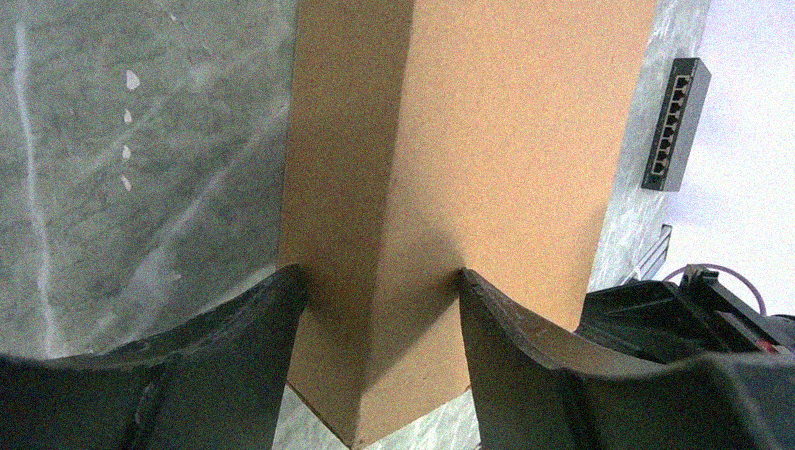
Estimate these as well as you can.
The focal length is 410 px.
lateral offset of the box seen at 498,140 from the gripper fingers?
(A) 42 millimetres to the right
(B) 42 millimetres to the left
A
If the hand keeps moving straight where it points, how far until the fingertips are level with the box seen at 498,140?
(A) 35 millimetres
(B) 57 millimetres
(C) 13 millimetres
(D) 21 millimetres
A
